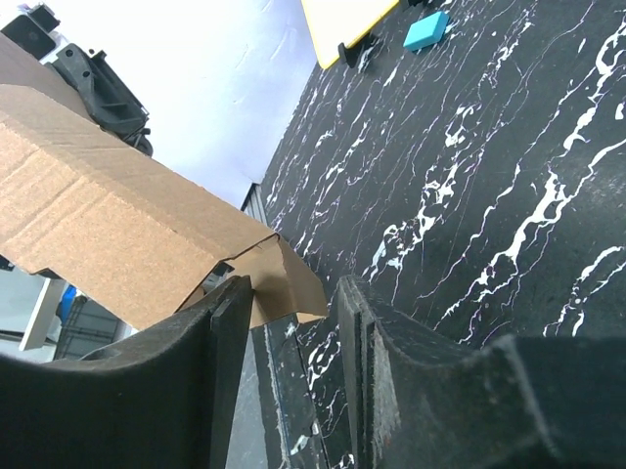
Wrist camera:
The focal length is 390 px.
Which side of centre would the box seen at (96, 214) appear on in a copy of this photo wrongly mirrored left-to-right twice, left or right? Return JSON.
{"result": "left"}
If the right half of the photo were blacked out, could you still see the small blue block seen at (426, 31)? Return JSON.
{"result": "no"}
